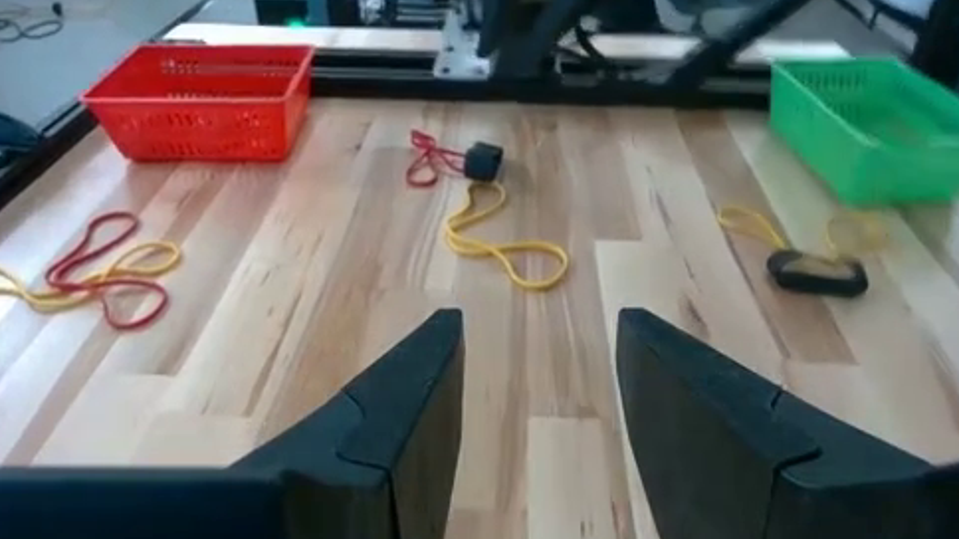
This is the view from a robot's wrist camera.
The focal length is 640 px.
Q: how far is the green basket near 878,155 away from the gripper tips
(a) 770 millimetres
(b) 2724 millimetres
(c) 1449 millimetres
(d) 410 millimetres
A: (d) 410 millimetres
Q: Determine how far the end effector tips are from the red basket near 197,102.
(a) 847 millimetres
(b) 424 millimetres
A: (b) 424 millimetres
